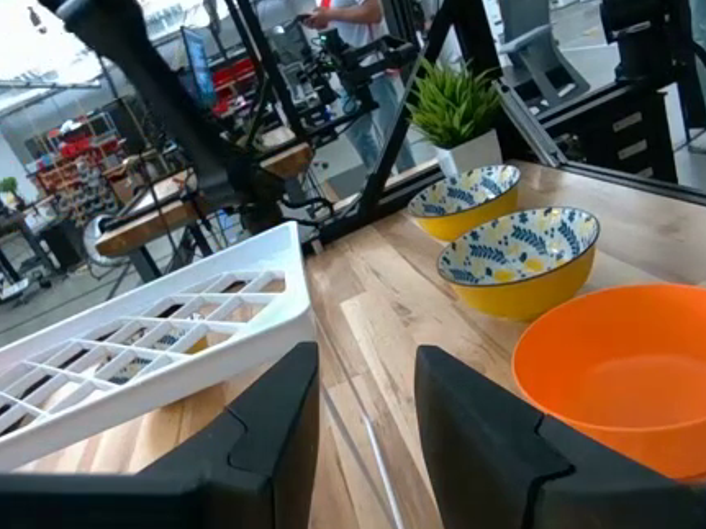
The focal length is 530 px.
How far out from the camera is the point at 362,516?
0.307 metres

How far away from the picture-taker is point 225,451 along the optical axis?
0.062 m

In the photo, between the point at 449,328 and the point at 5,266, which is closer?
the point at 449,328

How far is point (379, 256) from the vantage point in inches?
26.20

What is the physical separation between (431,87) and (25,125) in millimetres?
3878

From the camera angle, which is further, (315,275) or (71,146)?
(71,146)

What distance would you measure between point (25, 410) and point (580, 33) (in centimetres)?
277.1

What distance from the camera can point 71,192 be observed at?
3.792m

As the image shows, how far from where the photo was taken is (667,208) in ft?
1.602

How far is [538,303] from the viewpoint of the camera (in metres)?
0.397

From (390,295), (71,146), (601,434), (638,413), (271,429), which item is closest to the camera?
(271,429)

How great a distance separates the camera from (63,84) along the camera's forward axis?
11.943 feet

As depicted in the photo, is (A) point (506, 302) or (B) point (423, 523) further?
(A) point (506, 302)

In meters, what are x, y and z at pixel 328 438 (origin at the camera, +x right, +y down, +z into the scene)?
(-0.018, 0.128, 0.385)

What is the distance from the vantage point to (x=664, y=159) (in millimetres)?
820

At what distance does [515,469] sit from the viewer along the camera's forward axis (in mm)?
65

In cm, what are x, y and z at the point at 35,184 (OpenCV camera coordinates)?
(-231.5, -58.4, 375.0)

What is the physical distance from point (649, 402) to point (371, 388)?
0.194 meters

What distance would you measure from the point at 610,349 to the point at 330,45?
2249mm

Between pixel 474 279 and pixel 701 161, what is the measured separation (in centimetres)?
242.4

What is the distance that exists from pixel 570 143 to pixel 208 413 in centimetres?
61.4

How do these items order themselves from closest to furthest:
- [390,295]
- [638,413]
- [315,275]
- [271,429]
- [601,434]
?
[271,429] → [601,434] → [638,413] → [390,295] → [315,275]

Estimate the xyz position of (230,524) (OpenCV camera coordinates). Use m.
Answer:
(-0.009, 0.019, 0.038)
